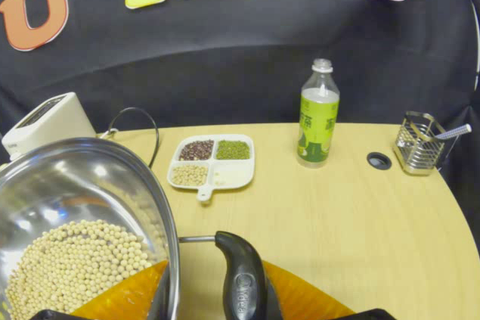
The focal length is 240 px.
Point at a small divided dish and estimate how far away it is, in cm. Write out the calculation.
Position in the image: (229, 171)
Edges: (168, 167), (253, 167)
Apparent size = 253 - 168 = 85 px
Real size: about 16.8 cm
Depth = focal length * real size / apparent size = 240 * 16.8 / 85 = 47.4 cm
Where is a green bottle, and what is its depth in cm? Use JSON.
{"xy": [320, 91], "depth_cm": 33.1}
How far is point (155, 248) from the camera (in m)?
0.19
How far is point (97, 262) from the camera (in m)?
0.19
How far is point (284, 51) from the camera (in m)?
0.53
